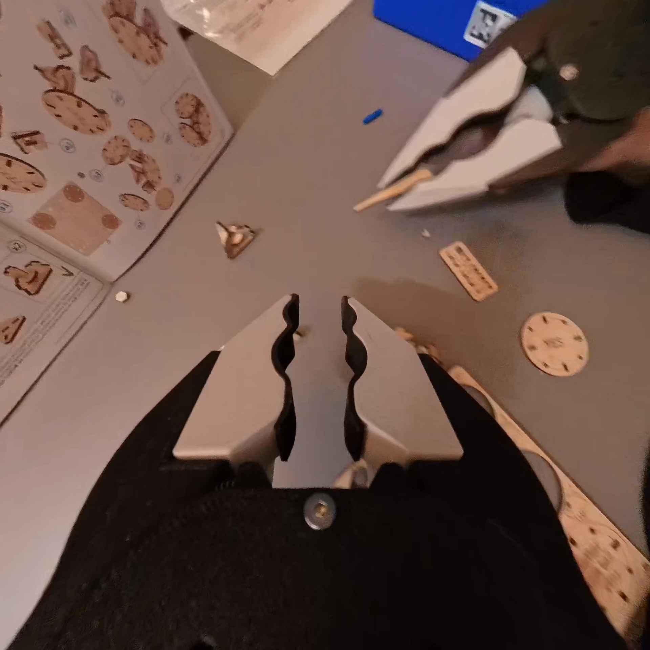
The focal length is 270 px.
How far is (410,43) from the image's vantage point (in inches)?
12.40

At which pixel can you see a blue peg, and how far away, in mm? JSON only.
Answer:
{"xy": [372, 116], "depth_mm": 278}

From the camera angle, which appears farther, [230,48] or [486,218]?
[230,48]

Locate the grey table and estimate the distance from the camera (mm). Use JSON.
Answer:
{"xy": [316, 176], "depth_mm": 262}

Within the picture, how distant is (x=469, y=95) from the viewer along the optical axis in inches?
6.73

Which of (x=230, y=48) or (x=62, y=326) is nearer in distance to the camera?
(x=62, y=326)

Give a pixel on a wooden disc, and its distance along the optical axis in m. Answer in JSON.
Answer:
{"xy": [554, 344], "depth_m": 0.221}

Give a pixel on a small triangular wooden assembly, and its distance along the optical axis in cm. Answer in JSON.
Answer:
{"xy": [235, 237], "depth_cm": 23.1}

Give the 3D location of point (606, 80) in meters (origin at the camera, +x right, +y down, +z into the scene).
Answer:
(0.152, -0.132, 0.147)

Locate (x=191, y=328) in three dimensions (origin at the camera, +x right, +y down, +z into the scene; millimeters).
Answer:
(-107, 3, 219)

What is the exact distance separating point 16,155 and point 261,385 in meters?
0.21

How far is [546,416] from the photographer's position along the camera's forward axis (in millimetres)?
208

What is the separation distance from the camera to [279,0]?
1.075ft

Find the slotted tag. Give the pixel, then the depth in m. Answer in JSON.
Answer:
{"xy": [468, 271], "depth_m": 0.237}

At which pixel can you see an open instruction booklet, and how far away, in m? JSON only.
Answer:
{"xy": [88, 141], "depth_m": 0.180}

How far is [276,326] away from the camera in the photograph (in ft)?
0.35

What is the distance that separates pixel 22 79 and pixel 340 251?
214 millimetres

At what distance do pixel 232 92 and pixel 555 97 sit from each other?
0.942 ft

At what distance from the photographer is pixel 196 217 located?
0.25m

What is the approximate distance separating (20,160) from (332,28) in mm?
350

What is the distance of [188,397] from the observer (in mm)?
77

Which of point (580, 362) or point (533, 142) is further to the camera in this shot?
point (580, 362)

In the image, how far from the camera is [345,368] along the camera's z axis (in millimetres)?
214
